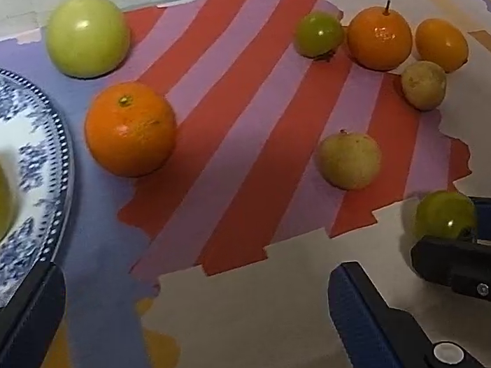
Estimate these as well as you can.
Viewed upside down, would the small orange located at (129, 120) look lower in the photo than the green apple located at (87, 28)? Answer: No
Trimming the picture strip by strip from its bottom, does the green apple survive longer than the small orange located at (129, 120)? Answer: Yes
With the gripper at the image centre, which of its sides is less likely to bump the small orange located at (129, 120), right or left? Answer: Right
